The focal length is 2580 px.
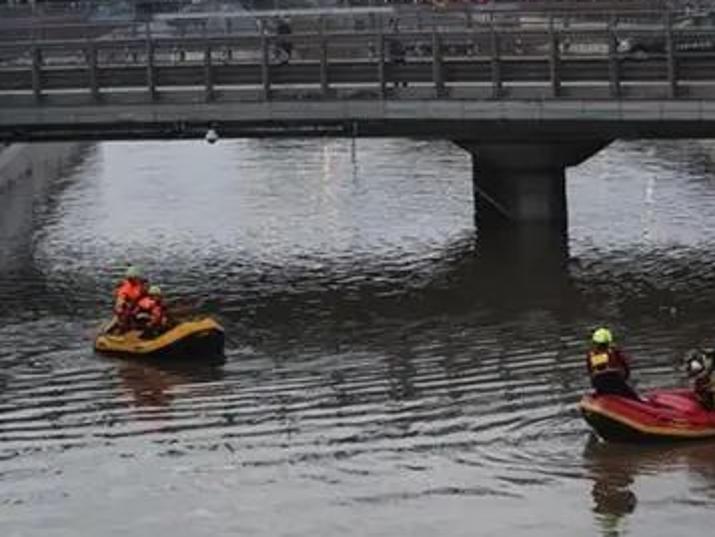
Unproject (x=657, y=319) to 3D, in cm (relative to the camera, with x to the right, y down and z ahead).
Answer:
(499, 85, 4280)

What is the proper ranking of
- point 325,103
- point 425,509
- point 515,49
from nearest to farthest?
1. point 425,509
2. point 325,103
3. point 515,49

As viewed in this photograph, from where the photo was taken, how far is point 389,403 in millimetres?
35205

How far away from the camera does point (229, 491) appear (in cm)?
2985

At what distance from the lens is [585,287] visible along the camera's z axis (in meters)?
47.2

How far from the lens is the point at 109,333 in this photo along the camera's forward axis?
1612 inches

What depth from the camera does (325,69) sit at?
176 ft

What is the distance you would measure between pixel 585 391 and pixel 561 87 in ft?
57.5

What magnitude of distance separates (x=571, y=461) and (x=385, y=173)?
46.2 meters

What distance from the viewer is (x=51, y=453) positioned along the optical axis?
32.7 meters

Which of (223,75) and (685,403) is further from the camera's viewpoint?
(223,75)

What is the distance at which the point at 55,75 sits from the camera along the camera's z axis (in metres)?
57.3

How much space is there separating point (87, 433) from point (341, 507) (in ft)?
21.2

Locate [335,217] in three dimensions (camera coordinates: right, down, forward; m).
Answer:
(-0.53, -1.24, 62.55)

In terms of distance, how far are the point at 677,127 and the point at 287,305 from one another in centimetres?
979

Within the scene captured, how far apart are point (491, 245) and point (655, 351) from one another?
48.2 feet

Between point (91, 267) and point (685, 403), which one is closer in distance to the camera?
point (685, 403)

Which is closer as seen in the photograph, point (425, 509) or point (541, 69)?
point (425, 509)

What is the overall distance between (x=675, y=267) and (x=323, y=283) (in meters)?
6.82

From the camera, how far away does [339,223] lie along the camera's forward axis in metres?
60.9

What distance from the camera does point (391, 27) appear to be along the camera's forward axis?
76.1m

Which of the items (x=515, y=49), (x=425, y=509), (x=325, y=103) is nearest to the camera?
(x=425, y=509)

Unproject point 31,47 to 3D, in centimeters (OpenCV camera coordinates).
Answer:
(-700, -475, 5565)
